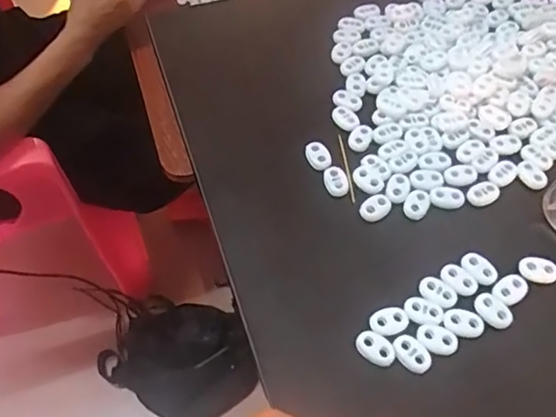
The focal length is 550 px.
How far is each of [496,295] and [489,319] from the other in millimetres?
16

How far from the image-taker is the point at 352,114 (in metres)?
0.405

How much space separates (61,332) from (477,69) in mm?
955

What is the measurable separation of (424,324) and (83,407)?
0.883 m

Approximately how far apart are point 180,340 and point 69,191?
0.381 m

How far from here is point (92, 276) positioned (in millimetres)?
1009

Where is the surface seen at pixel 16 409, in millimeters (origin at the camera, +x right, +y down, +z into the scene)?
(-495, 381, 1022)

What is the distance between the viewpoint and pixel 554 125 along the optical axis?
405 mm

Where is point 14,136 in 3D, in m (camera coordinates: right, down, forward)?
(-0.335, -0.092, 0.683)

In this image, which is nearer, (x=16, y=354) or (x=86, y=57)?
(x=86, y=57)

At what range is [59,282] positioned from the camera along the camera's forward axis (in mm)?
1007

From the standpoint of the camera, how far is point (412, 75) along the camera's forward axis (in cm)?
42.4

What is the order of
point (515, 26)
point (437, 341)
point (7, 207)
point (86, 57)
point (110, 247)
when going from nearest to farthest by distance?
1. point (437, 341)
2. point (515, 26)
3. point (86, 57)
4. point (7, 207)
5. point (110, 247)

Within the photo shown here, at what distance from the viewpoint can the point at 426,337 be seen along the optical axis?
316 millimetres

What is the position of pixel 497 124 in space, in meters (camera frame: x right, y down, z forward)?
(0.157, -0.060, 0.400)

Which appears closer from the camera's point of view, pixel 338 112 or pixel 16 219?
pixel 338 112

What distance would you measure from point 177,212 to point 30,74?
1.832 feet

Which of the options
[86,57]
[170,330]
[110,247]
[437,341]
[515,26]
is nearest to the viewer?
[437,341]

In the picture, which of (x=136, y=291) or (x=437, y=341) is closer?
(x=437, y=341)

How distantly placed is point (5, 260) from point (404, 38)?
78.4 centimetres

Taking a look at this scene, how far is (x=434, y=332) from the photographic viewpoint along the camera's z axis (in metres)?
0.317

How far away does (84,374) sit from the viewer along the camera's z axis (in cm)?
103.9

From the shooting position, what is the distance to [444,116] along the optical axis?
15.84 inches
